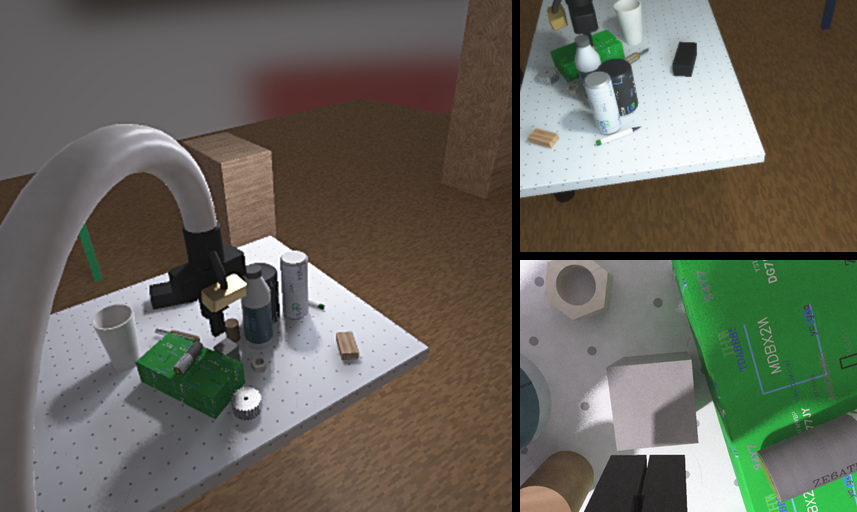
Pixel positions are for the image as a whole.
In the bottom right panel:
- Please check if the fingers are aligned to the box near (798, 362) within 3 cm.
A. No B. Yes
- A
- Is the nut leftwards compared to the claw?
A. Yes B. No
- A
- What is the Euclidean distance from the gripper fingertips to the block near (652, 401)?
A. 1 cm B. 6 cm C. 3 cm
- C
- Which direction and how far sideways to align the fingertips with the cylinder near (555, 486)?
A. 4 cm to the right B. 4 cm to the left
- B
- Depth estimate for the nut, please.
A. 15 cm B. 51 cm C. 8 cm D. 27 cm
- A
